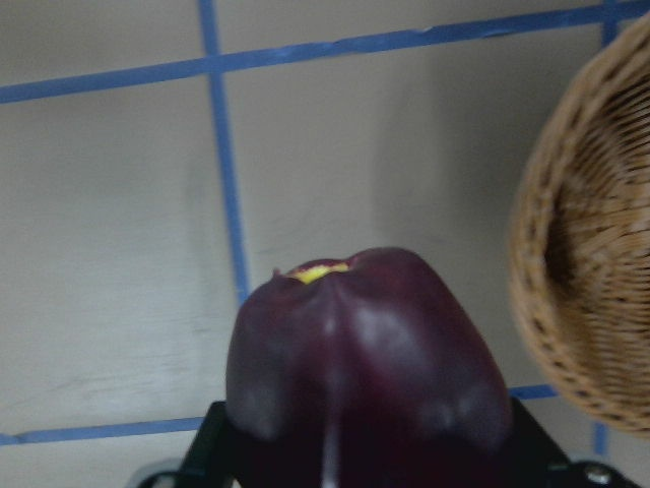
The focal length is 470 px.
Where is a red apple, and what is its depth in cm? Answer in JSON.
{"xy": [364, 381], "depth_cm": 13.0}
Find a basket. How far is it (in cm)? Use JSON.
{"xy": [579, 244], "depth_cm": 28.8}
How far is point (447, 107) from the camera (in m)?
0.28
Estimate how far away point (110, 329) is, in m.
0.32
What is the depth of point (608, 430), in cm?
32.8
